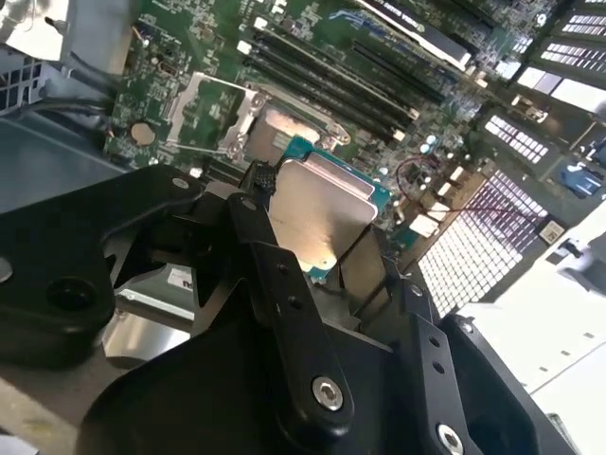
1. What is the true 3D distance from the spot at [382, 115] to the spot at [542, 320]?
The direct distance between the spot at [382, 115] and the spot at [542, 320] works out to 14.8 inches.
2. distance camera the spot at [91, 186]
The depth of the spot at [91, 186] is 3.3 inches.
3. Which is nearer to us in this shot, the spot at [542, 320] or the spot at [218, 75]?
Of the spot at [542, 320] and the spot at [218, 75], the lower depth value goes to the spot at [218, 75].
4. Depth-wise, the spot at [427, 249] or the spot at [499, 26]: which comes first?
In the depth comparison of the spot at [427, 249] and the spot at [499, 26], the closer one is the spot at [499, 26].
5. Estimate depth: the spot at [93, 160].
The photo places the spot at [93, 160] at a depth of 13.2 inches.
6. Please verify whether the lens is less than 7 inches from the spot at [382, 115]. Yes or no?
No.
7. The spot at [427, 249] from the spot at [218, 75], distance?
The distance of the spot at [427, 249] from the spot at [218, 75] is about 9.6 inches.
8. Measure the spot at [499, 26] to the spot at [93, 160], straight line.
The distance from the spot at [499, 26] to the spot at [93, 160] is 14.0 inches.
